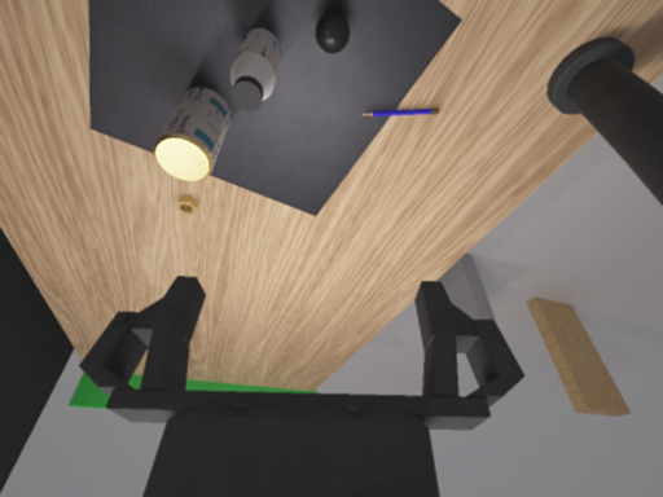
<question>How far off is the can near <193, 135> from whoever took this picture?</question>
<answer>36.3 cm.</answer>
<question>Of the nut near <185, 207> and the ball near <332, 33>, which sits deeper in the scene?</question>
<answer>The nut.</answer>
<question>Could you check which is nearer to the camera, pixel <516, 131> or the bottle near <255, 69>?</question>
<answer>The bottle near <255, 69>.</answer>
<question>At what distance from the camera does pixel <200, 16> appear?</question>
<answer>37.0 cm.</answer>
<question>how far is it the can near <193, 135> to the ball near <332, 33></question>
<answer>19.0 cm.</answer>
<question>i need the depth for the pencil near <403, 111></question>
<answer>45.4 cm.</answer>
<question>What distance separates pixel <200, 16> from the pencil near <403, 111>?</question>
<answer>27.7 cm.</answer>
